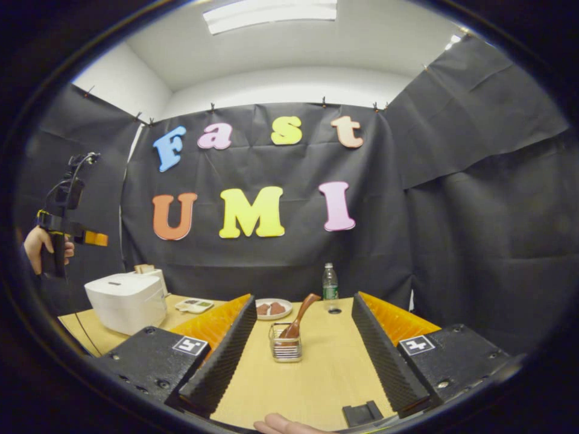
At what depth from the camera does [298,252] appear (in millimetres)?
1008

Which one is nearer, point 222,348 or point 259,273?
point 222,348

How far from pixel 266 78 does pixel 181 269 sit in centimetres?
179.2

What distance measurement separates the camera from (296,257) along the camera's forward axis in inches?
39.46

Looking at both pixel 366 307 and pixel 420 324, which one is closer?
pixel 420 324

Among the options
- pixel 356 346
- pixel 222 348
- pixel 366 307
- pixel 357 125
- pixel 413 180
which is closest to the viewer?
pixel 222 348

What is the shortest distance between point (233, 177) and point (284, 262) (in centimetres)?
62.8

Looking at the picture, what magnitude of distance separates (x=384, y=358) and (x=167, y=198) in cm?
129.2

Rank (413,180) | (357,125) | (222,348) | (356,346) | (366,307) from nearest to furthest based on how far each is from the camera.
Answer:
(222,348) < (366,307) < (356,346) < (413,180) < (357,125)

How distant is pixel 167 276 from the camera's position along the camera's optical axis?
94.2 centimetres

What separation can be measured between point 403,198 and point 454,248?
19.91 inches

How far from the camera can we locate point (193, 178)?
1083mm

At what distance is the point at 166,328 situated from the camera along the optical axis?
0.47 m

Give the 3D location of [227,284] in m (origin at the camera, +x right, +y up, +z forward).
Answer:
(-0.347, -0.416, 0.965)

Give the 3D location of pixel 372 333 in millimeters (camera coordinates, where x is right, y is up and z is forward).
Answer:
(50, -82, 91)

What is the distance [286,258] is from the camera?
1.00 m

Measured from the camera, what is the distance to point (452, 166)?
644 millimetres

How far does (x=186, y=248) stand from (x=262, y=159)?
0.74m

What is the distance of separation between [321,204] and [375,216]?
0.33 metres

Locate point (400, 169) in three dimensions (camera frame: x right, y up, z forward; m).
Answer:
(0.715, 0.361, 1.076)

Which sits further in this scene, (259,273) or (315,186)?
(315,186)

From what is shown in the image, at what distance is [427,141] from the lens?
0.79 metres

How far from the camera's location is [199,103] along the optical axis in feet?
3.89
